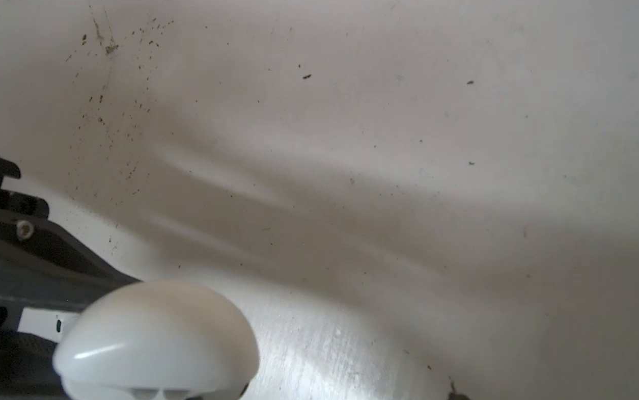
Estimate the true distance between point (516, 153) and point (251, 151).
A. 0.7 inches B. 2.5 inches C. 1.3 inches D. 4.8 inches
D
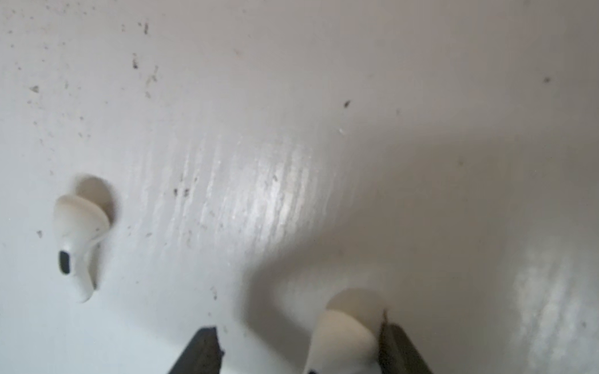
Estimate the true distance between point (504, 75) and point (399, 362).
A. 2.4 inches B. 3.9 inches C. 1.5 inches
A
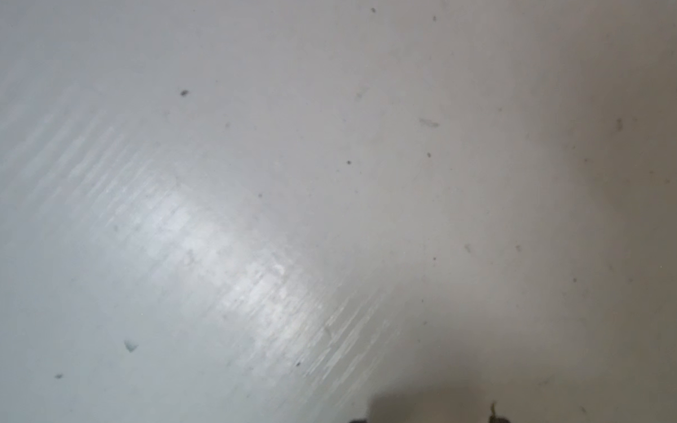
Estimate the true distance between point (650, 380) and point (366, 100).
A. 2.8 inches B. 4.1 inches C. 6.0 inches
B
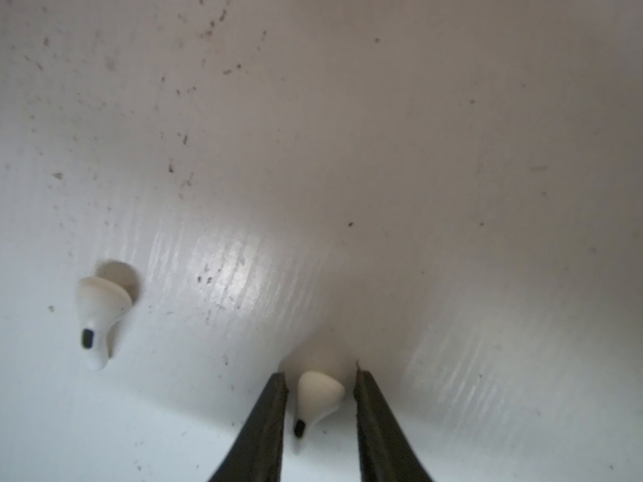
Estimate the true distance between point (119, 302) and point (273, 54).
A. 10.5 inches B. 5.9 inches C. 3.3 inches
C
